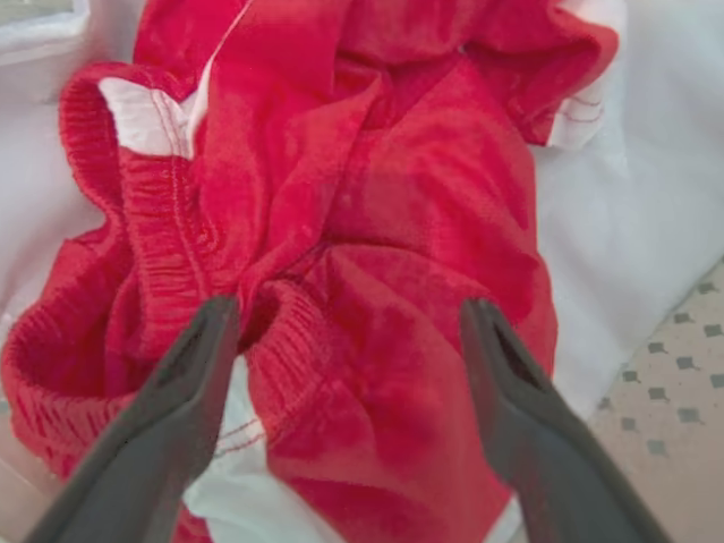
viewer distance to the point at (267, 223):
14.8 centimeters
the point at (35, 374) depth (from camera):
12.4 centimeters
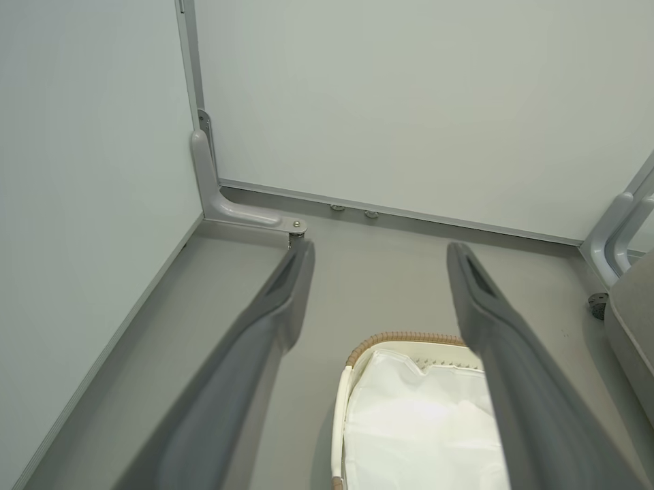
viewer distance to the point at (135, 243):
51.4 centimeters
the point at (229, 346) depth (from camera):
7.6 centimeters
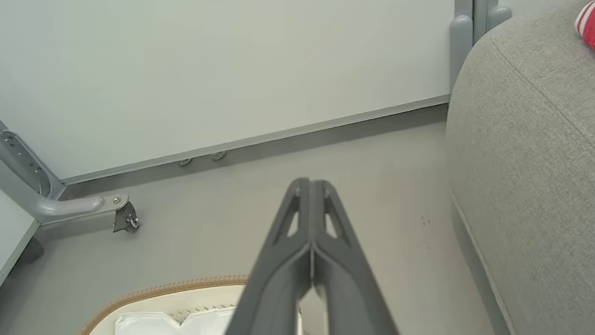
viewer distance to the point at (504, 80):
35.4 centimeters
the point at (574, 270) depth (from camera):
25.0 centimeters
